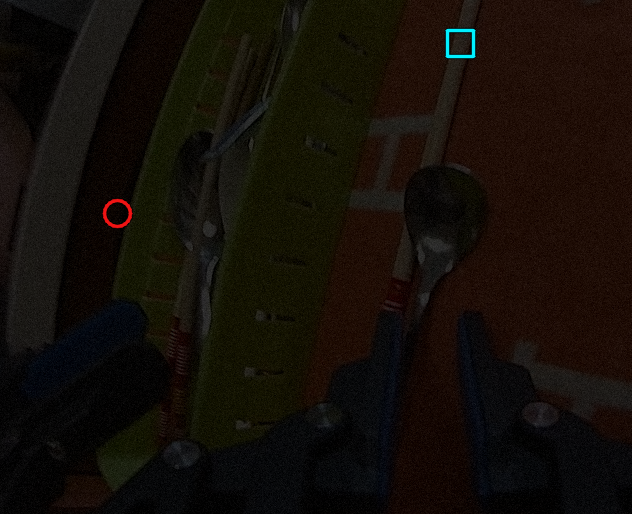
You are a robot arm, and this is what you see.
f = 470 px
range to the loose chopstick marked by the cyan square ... 14 centimetres
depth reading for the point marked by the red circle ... 37 centimetres
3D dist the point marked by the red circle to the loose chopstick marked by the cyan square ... 31 centimetres
